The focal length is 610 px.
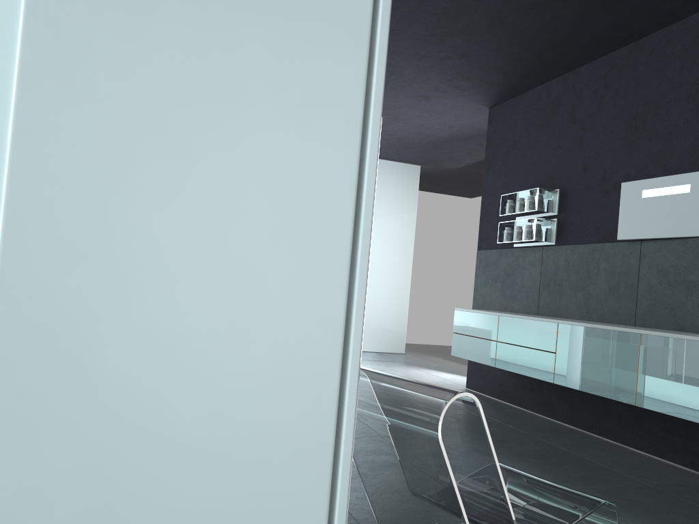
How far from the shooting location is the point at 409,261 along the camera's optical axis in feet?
39.5

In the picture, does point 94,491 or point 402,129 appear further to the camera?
point 402,129

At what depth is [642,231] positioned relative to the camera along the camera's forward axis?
535cm

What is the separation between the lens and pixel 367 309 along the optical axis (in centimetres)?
1176

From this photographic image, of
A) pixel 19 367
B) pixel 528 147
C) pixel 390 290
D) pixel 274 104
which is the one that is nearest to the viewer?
pixel 19 367

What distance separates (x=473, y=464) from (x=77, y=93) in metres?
2.11

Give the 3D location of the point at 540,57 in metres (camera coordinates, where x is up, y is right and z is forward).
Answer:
(2.28, 2.00, 6.34)

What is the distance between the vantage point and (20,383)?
0.61 metres

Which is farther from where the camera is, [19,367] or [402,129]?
[402,129]

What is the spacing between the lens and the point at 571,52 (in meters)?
6.14

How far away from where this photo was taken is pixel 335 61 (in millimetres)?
716

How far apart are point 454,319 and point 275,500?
21.3 feet

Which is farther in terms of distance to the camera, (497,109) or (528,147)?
(497,109)

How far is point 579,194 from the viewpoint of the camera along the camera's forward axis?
249 inches

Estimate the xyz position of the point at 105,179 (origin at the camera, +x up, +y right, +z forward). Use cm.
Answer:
(10, -26, 63)

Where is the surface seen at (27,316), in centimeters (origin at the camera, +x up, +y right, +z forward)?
(-4, -33, 61)

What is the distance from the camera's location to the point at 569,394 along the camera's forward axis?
620 centimetres

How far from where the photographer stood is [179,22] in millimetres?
657

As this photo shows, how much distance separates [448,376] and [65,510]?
8.87m

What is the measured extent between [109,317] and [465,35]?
6.01 meters

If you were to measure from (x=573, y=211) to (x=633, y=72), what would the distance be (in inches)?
57.0

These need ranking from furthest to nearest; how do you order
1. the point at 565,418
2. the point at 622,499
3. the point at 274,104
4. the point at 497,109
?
the point at 497,109 → the point at 565,418 → the point at 622,499 → the point at 274,104

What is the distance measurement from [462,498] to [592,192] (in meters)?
4.49
